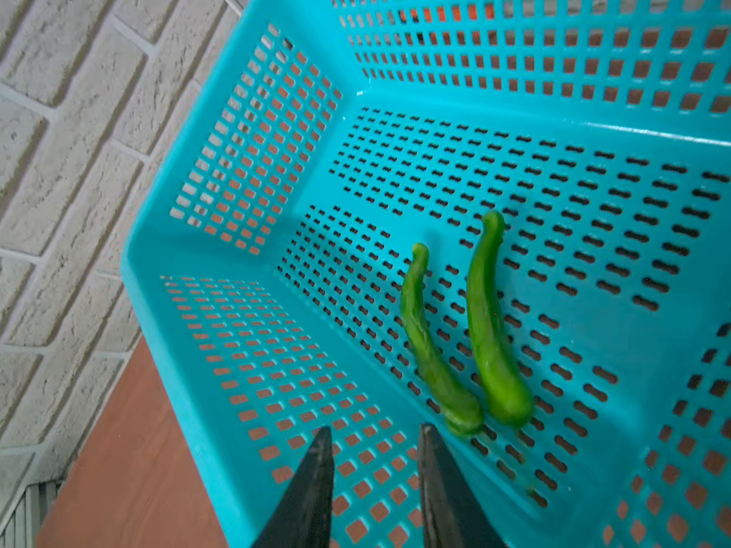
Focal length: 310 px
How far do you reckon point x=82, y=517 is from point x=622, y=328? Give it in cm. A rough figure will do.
56 cm
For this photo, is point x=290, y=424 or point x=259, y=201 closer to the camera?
point x=290, y=424
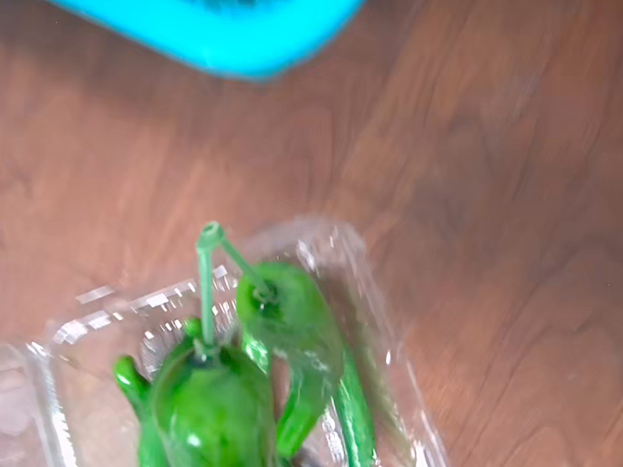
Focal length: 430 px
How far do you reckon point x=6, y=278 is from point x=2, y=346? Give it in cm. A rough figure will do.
3 cm
